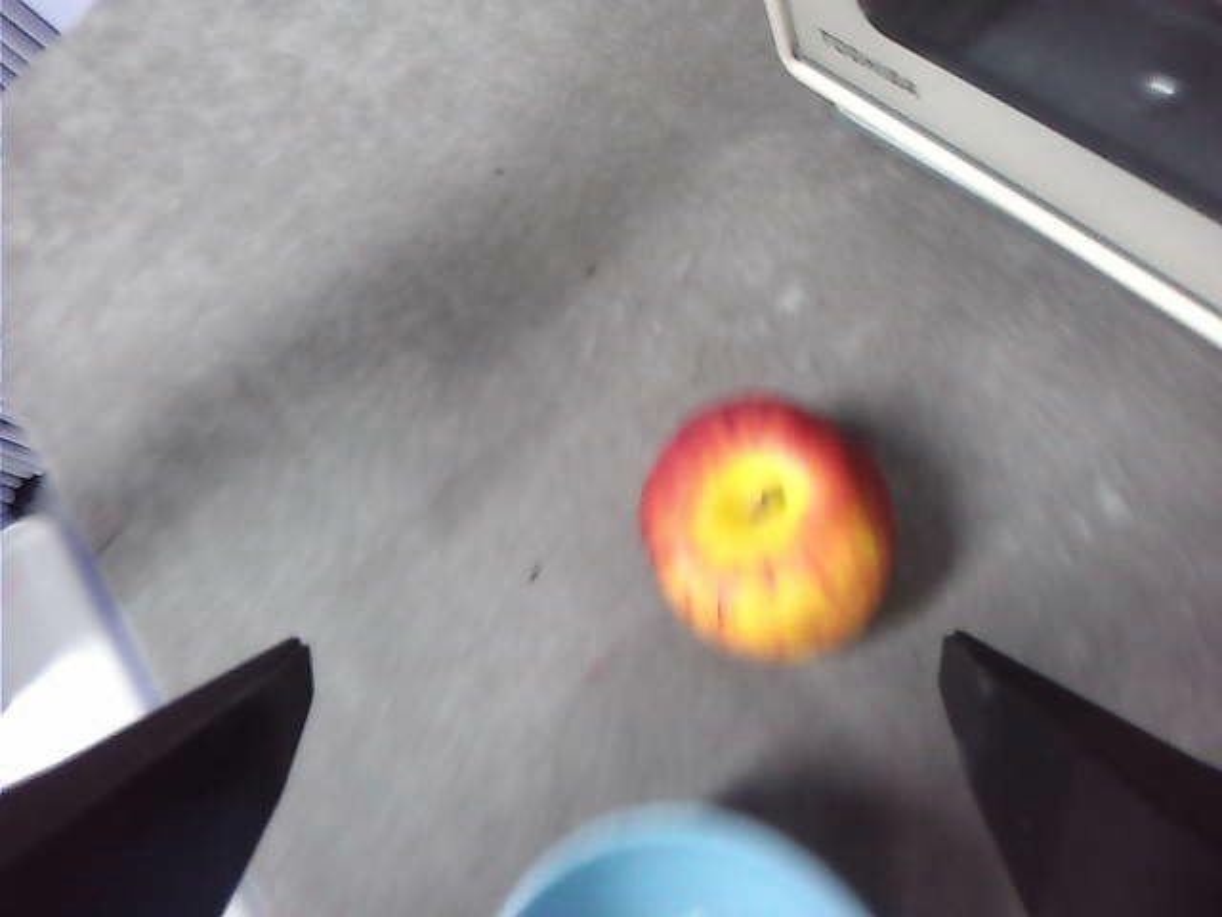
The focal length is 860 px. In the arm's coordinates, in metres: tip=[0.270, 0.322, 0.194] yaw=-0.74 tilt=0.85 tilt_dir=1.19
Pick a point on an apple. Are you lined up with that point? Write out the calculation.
Apple: pixel (768, 530)
Spot straight below the gripper: (824, 751)
Gap right in the picture ≈ -0.001 m
Gap up in the picture ≈ 0.051 m
Picture right, in the arm's axes = (cos(yaw), sin(yaw)) = (cos(-0.74), sin(-0.74)) = (0.738, -0.674)
Picture up, in the arm's axes = (-sin(yaw), cos(yaw)) = (0.674, 0.738)
Move = gap right * picture right + gap up * picture up = -0.001 * (0.738, -0.674) + 0.051 * (0.674, 0.738) = (0.034, 0.038) m
Target = tip + move = (0.270, 0.322) + (0.034, 0.038) = (0.304, 0.360) m
Distance to move = sqrt(0.034^2 + 0.038^2) = 0.051 m
Lined up (within 0.02 m)? 0.051 >= 0.02, so no
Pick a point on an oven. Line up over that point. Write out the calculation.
Oven: pixel (1030, 117)
Spot straight below the gripper: (824, 751)
Gap right in the picture ≈ 0.080 m
Gap up in the picture ≈ 0.157 m
Picture right, in the arm's axes = (cos(yaw), sin(yaw)) = (cos(-0.74), sin(-0.74)) = (0.738, -0.674)
Picture up, in the arm's axes = (-sin(yaw), cos(yaw)) = (0.674, 0.738)
Move = gap right * picture right + gap up * picture up = 0.080 * (0.738, -0.674) + 0.157 * (0.674, 0.738) = (0.165, 0.062) m
Target = tip + move = (0.270, 0.322) + (0.165, 0.062) = (0.435, 0.384) m
Distance to move = sqrt(0.165^2 + 0.062^2) = 0.176 m
Lined up before moving (within 0.02 m)? 0.176 >= 0.02, so no
